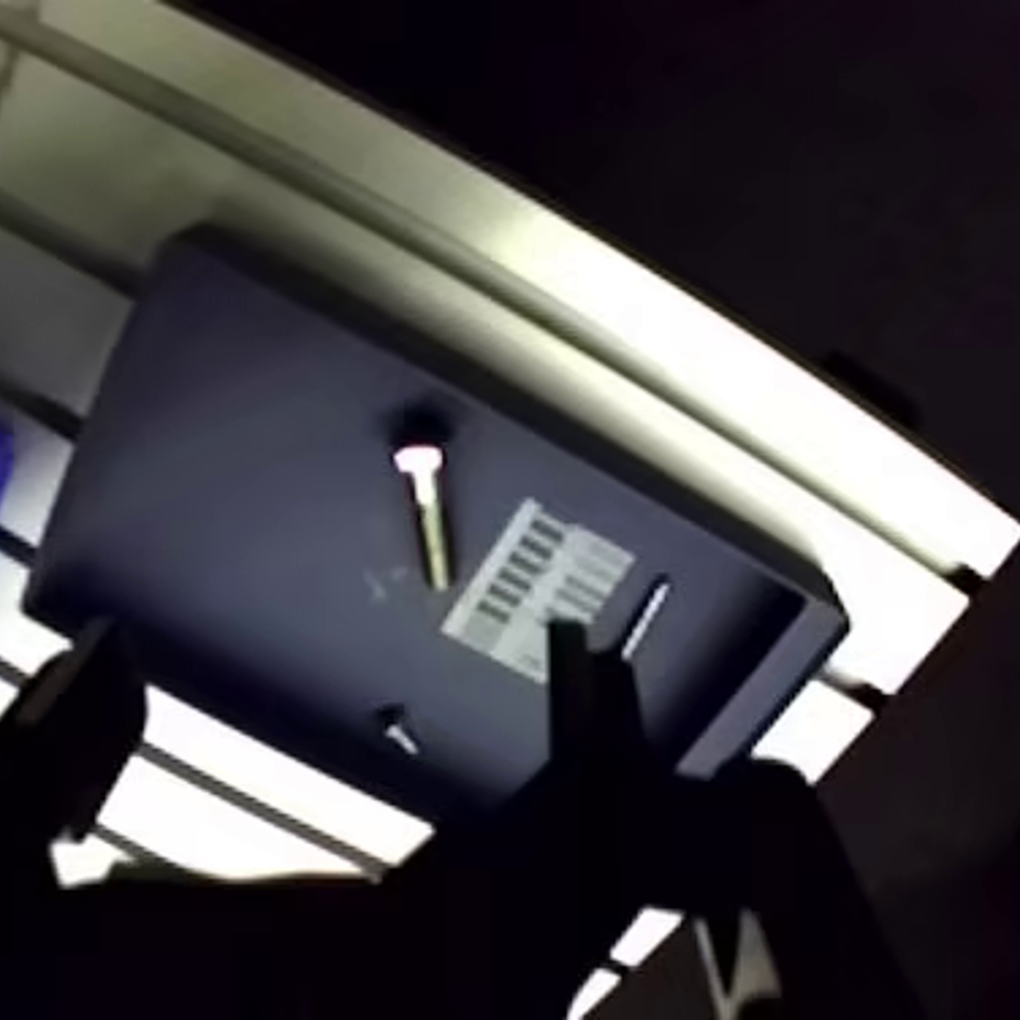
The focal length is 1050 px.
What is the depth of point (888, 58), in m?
1.067
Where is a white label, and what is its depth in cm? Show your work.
Position in the image: (549, 571)
Endpoints: (487, 560), (586, 626)
Size in the image = √((586 − 487)² + (626 − 560)²) = 119 px
Actual size ≈ 3.5 cm
Distance = focal length × actual size ÷ size in the image = 1050 × 3.5 ÷ 119 = 30.9 cm
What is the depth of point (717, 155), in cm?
113.7
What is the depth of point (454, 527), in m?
0.294
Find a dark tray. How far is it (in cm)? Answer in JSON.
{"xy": [234, 541], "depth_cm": 29.8}
